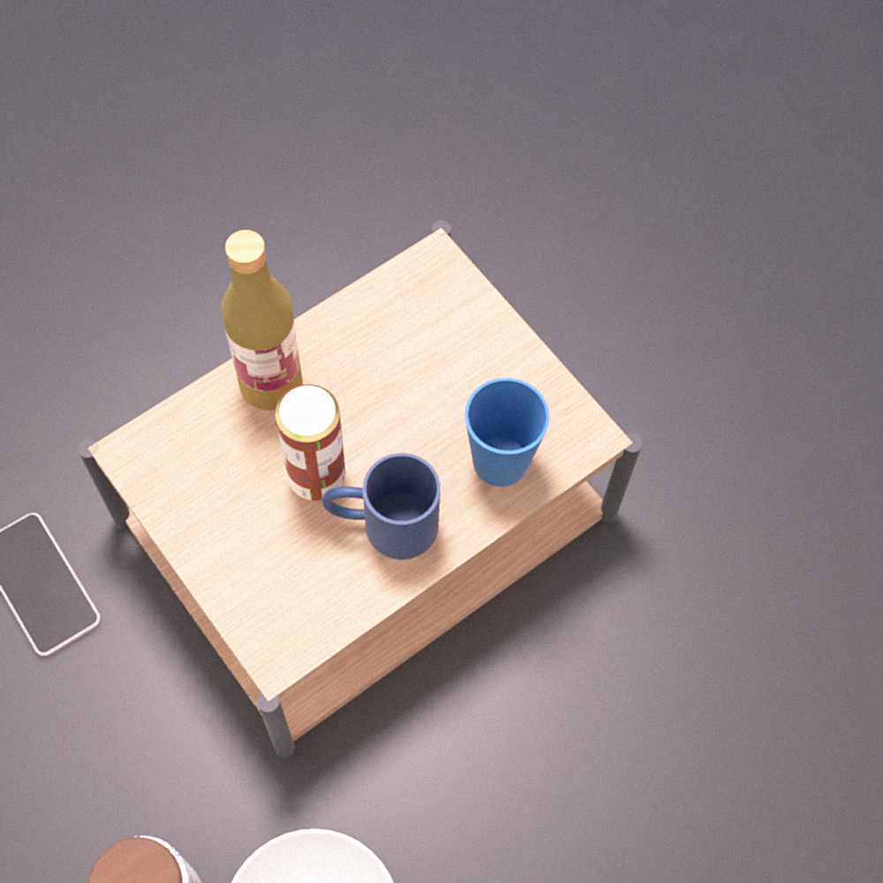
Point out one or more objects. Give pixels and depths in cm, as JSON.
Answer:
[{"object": "cup", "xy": [505, 427], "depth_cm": 126.8}, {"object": "bottle", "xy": [259, 325], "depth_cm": 115.9}]

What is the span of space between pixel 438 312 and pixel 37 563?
1.572ft

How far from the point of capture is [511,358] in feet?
4.34

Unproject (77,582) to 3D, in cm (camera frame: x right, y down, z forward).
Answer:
(-36.6, 14.2, 139.3)

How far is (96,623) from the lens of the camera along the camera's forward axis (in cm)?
137.6

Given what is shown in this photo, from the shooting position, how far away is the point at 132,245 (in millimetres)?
1574

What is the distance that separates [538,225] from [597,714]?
57.1 centimetres

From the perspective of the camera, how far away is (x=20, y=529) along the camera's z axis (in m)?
1.42

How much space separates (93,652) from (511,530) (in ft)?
1.46

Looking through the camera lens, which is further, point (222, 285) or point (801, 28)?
point (801, 28)

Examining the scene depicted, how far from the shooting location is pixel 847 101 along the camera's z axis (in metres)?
1.68

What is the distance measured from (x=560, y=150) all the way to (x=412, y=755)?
2.417 ft

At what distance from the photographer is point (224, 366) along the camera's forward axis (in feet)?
4.30

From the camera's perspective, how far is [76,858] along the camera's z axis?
1287mm

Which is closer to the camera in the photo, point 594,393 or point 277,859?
point 277,859

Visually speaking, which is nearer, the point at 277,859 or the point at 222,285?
the point at 277,859

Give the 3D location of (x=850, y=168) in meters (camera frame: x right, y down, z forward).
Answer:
(0.485, -0.324, 1.642)

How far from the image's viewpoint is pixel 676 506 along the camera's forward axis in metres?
1.45
